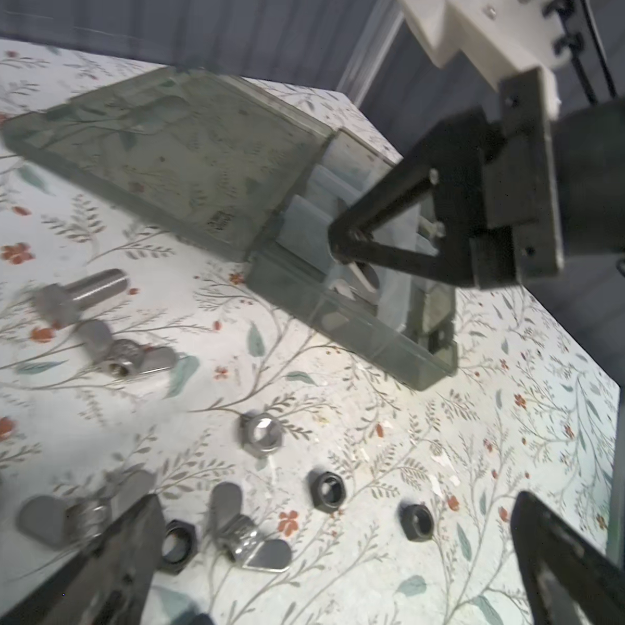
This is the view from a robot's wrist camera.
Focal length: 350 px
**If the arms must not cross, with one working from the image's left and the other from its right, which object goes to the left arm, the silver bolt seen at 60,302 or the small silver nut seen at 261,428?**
the silver bolt

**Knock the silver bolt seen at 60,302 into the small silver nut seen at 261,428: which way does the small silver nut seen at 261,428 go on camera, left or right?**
right

